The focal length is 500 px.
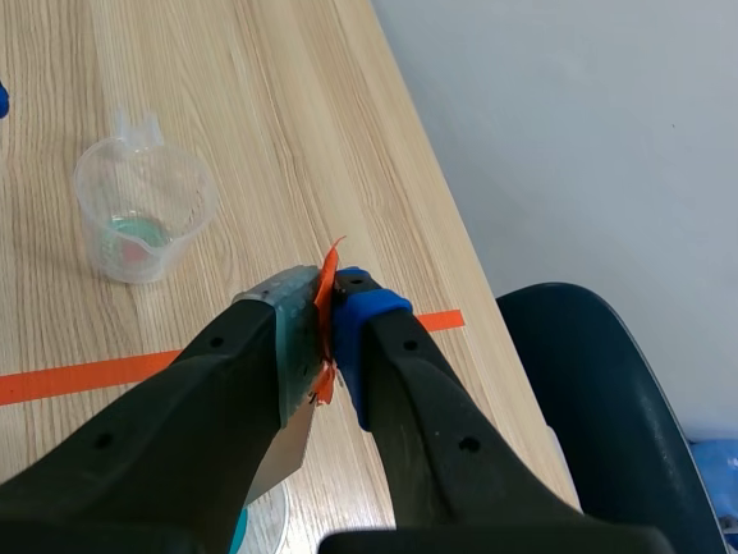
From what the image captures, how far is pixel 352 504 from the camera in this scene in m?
0.418

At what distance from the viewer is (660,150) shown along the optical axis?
935mm

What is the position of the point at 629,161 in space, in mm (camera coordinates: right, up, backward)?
(514, 227, -972)

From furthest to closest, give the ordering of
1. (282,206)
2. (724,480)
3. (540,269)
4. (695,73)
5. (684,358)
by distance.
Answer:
(724,480), (684,358), (540,269), (695,73), (282,206)

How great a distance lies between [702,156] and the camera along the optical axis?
92.1cm

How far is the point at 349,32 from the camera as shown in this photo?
0.704m

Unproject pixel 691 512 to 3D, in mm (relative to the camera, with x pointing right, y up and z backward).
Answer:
(347, -253, -526)

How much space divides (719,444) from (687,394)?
38.5 centimetres

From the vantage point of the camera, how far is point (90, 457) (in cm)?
6.1

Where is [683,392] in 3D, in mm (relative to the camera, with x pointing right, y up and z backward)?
(995, -365, -1553)

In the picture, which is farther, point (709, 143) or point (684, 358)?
point (684, 358)

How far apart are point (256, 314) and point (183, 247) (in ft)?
0.965

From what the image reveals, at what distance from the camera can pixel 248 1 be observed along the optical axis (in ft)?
2.058

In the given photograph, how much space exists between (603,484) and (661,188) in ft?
2.277

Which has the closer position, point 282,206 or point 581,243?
point 282,206

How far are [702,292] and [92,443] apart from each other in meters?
1.411

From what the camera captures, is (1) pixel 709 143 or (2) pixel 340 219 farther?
(1) pixel 709 143

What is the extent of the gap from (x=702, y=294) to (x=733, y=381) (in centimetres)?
44.1

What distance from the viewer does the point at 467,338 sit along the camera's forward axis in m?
0.562

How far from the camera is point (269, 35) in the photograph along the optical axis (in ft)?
2.031

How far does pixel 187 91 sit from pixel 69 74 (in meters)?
0.106

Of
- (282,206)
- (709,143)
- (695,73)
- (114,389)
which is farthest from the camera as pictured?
(709,143)

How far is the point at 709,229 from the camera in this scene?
1.045 m
